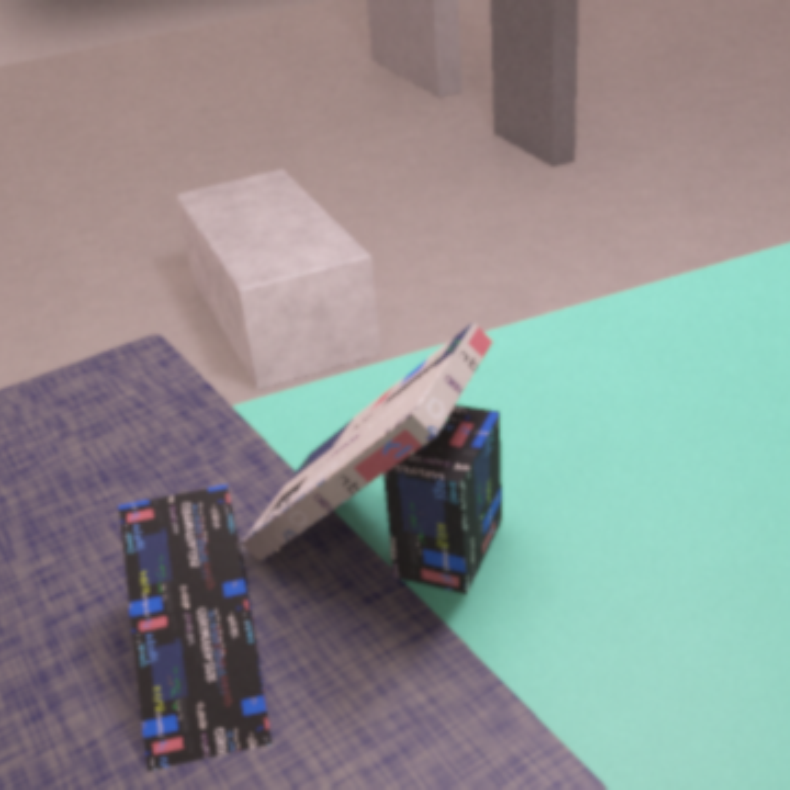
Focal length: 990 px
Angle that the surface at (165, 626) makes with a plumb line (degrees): 63
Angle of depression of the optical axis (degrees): 33
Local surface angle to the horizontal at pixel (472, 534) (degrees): 90
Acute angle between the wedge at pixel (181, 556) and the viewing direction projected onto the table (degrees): 10
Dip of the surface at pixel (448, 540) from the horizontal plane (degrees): 90
